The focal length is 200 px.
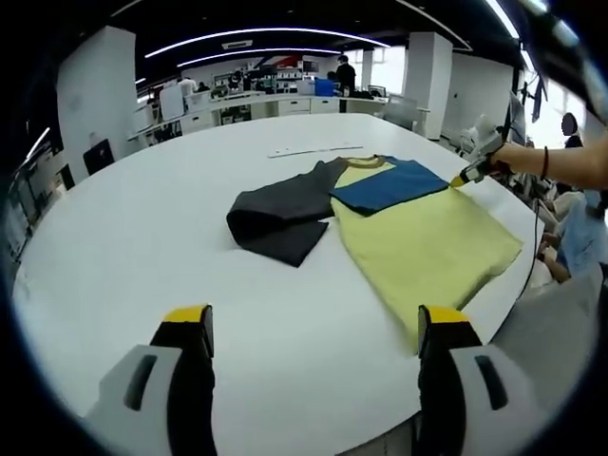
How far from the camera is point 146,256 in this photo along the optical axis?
0.780 ft

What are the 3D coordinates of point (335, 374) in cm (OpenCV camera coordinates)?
(2.1, 13.8, 14.4)

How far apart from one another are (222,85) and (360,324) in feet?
20.730

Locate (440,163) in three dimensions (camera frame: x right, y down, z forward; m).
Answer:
(0.416, -0.195, 0.539)

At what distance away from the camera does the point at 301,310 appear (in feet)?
0.649

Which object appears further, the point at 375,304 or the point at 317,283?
the point at 317,283

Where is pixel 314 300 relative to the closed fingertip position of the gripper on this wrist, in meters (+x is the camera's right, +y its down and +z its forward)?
(0.005, 0.033, 0.083)

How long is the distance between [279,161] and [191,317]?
0.450 meters

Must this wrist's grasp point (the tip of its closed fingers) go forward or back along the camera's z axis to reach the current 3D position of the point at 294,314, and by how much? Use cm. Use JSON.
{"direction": "forward", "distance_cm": 6.9}

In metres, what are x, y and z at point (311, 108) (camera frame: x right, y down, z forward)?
(-0.023, -1.412, 2.187)

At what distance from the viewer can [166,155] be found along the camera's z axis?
0.589 meters

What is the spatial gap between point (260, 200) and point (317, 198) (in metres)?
0.097

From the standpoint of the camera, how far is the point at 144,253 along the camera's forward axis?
0.241 m

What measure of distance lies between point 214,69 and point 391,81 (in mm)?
5444

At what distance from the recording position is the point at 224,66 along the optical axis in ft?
14.548

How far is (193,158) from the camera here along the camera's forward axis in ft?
1.746

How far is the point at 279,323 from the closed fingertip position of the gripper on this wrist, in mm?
85

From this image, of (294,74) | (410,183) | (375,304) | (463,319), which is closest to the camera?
(463,319)

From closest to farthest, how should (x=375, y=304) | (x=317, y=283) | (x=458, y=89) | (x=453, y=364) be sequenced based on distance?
(x=453, y=364)
(x=375, y=304)
(x=317, y=283)
(x=458, y=89)

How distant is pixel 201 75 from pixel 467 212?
7233 millimetres

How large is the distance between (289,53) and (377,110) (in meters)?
4.599

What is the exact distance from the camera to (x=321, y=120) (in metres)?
0.883

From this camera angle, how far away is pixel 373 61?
4.567 meters

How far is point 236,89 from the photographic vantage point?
4.292 meters

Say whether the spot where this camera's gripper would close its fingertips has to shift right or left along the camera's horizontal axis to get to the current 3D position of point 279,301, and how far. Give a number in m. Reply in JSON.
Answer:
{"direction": "left", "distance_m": 0.033}

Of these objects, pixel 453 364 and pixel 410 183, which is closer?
pixel 453 364

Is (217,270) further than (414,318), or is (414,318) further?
(217,270)
